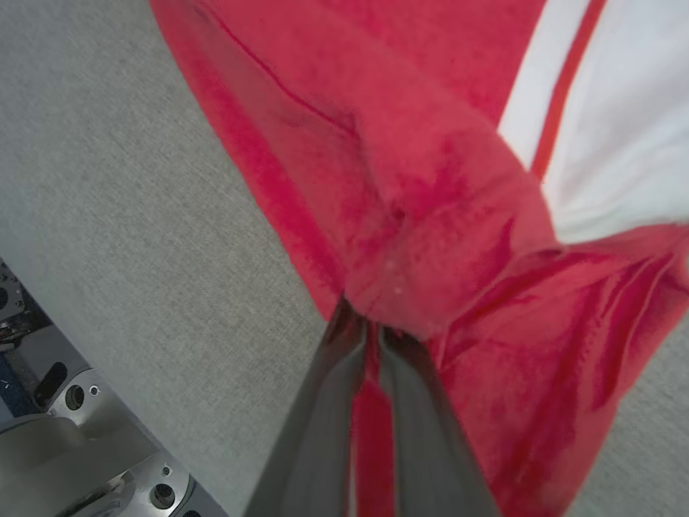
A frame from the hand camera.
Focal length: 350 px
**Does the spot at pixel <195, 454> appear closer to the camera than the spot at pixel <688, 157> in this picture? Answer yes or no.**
no

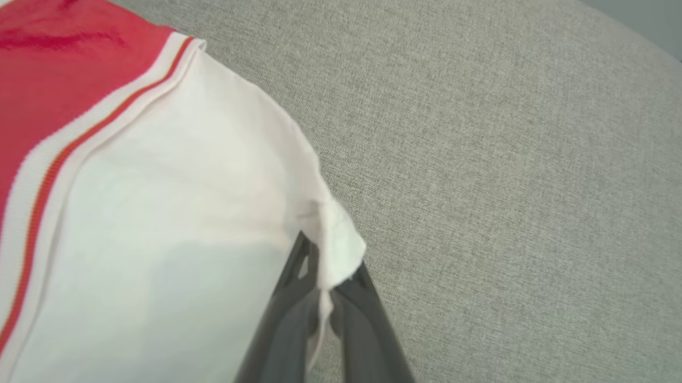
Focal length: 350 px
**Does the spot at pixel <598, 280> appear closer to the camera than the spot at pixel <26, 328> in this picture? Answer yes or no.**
no

